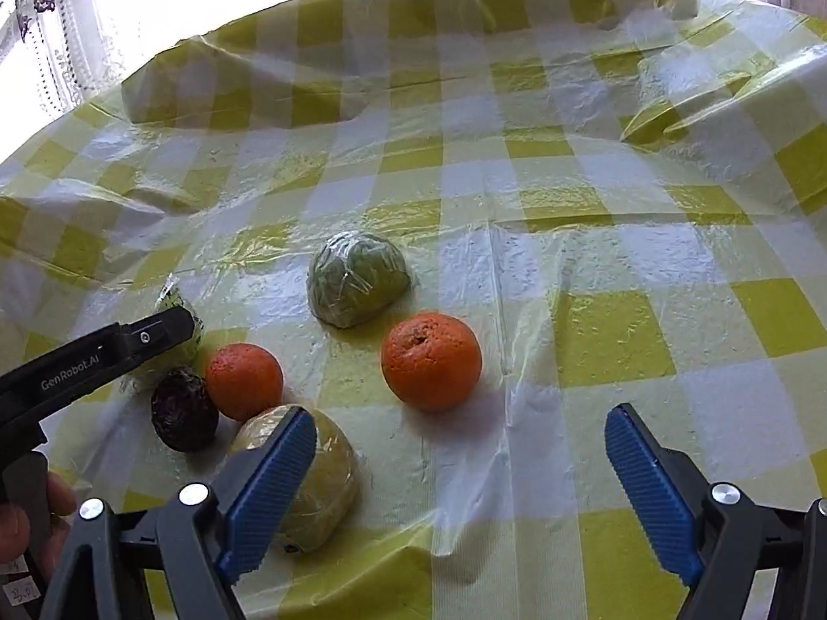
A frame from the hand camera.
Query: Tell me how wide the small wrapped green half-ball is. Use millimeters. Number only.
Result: 55
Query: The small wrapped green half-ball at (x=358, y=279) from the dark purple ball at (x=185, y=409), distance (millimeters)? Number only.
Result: 107
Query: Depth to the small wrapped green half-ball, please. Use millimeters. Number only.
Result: 194
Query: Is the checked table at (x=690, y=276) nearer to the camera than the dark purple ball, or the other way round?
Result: dark purple ball
